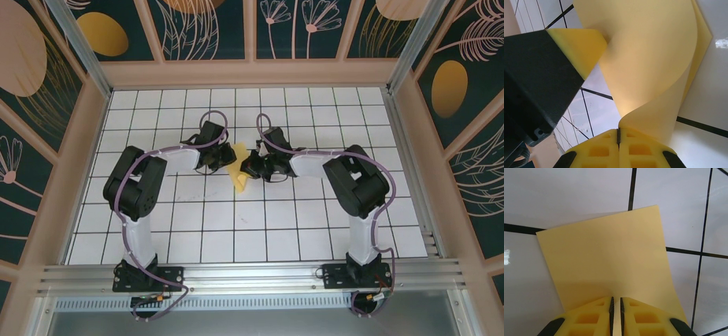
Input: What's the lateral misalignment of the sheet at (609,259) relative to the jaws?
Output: Left 0.6 cm
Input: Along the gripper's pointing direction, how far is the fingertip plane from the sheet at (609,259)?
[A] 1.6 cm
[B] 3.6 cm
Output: [A] 1.6 cm
